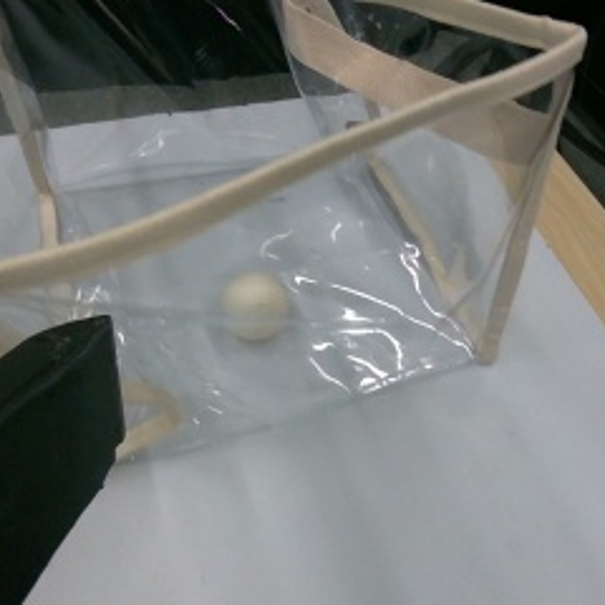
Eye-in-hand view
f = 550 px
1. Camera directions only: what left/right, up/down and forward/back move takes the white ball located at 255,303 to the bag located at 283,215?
right: 0.5 inches, up: 2.5 inches and forward: 1.8 inches
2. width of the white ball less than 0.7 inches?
no
